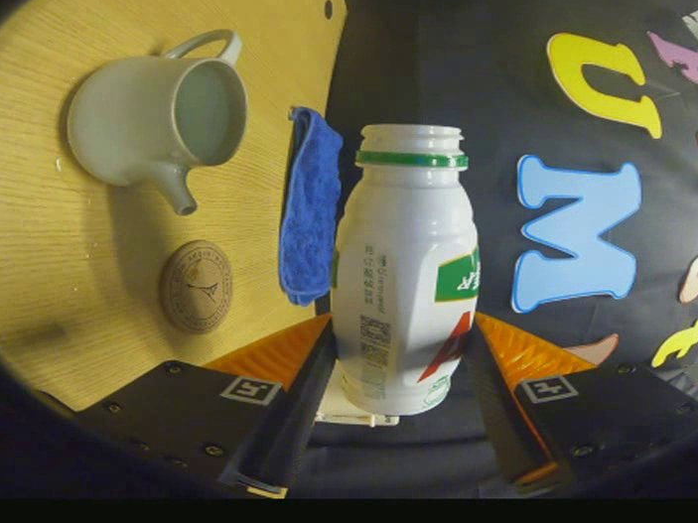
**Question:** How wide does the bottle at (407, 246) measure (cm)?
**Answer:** 5.1 centimeters

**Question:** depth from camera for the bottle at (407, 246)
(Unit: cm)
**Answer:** 10.0 centimeters

